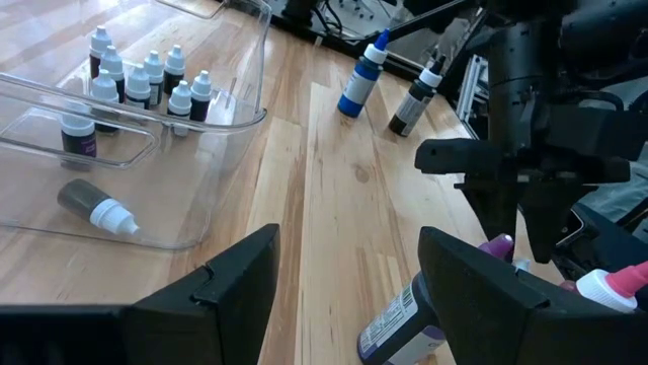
(1) Quick question: if the gripper goes left, does it move toward the white cap seen at (111, 217)? Reply YES or NO.
Solution: YES.
(2) As seen from the wrist camera, should the small bottle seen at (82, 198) be pushed left or right so that it lines up with the gripper?
Solution: Right.
